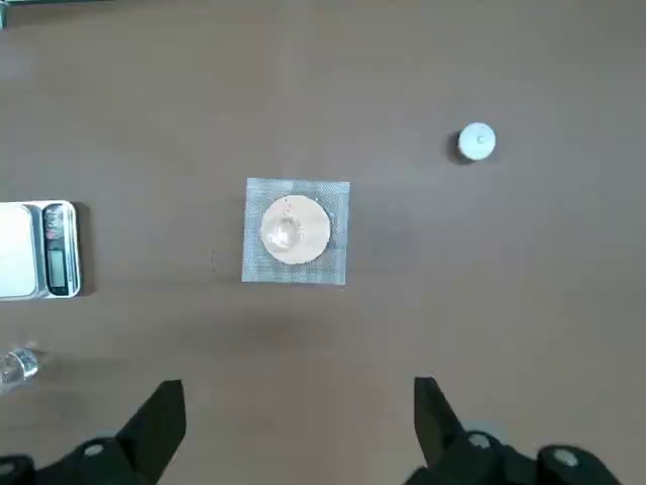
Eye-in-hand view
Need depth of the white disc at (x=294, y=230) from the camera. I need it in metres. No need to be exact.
Roughly 0.47m.
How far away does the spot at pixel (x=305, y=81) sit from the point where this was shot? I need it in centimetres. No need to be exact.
Around 58cm.
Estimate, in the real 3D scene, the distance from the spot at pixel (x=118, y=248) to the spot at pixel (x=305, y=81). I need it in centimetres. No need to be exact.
Around 39cm, point to point.
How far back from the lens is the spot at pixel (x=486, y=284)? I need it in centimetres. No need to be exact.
Estimated at 59cm.
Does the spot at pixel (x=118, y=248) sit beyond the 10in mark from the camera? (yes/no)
Yes.
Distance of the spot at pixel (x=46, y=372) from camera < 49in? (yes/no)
Yes.
